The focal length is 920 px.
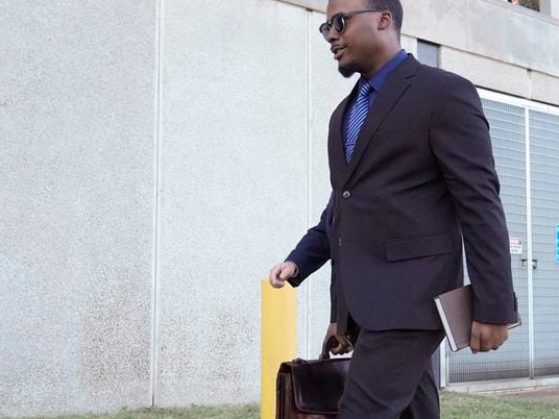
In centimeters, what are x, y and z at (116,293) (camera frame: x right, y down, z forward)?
(-125, 64, 708)

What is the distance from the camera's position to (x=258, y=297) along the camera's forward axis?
7.90 metres

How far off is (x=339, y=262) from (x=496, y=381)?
721 centimetres

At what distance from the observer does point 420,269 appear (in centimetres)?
263

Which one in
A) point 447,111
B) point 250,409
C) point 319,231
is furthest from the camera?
point 250,409

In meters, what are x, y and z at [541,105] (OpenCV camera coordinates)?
(3.00, -1.19, 10.41)

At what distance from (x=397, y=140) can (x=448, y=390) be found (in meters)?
6.61

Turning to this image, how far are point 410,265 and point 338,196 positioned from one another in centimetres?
35

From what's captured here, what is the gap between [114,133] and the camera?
7.17 meters

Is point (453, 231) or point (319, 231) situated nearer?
point (453, 231)

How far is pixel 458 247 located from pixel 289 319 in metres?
1.92

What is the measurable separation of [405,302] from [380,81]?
2.32 ft

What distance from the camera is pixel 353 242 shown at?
2.75 meters

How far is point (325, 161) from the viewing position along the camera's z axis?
27.8 ft

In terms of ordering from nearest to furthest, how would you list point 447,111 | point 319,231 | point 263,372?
1. point 447,111
2. point 319,231
3. point 263,372

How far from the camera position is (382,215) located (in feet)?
8.84

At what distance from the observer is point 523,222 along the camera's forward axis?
393 inches

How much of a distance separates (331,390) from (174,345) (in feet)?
15.1

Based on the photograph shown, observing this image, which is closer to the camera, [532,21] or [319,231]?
[319,231]

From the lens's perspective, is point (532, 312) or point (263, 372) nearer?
point (263, 372)

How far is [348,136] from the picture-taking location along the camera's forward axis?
2.91 meters

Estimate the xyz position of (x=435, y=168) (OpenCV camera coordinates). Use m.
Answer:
(0.46, -0.12, 2.70)

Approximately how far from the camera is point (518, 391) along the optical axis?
9.55 metres
